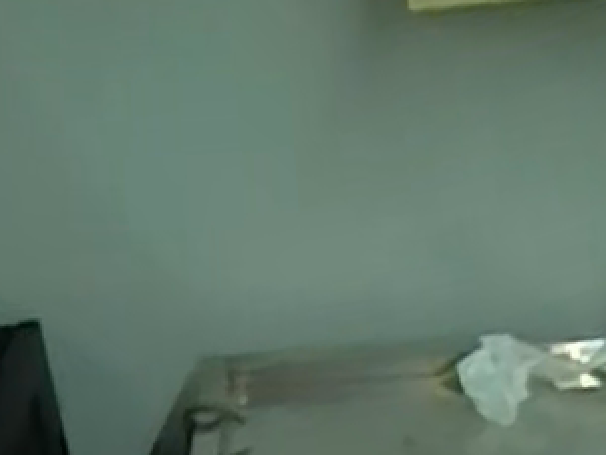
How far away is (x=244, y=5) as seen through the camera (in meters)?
0.993

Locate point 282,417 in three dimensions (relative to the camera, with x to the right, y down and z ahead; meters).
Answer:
(-0.015, 0.142, 0.953)

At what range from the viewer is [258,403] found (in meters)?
0.965

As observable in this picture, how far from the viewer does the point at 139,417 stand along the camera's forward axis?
1292 millimetres

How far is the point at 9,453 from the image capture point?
3.013 feet

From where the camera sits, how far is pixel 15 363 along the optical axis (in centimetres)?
89.7

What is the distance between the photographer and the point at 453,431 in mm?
918

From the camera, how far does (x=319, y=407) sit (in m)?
0.953

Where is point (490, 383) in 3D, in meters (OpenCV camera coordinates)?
(0.129, 0.108, 0.879)

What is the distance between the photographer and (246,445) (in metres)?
0.912

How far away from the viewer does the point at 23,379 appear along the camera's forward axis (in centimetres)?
89.9

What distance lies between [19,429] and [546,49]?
0.454 m

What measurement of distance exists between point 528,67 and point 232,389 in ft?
1.043

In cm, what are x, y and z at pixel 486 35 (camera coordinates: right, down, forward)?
(12.0, -12.6, 84.0)

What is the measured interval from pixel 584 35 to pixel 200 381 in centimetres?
36.7

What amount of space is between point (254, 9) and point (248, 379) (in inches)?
11.13
